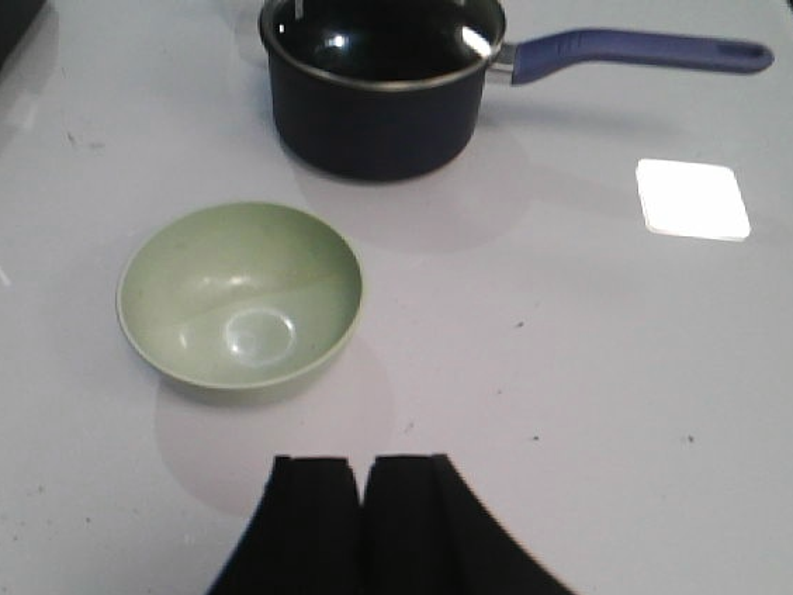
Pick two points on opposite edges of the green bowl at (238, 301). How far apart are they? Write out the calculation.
Real size ≈ 13.7 cm
Edges: (121, 323), (360, 271)
Apparent size = √((360 − 121)² + (323 − 271)²) = 245 px
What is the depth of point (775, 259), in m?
0.485
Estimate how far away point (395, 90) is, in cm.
44.5
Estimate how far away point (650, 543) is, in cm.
36.1
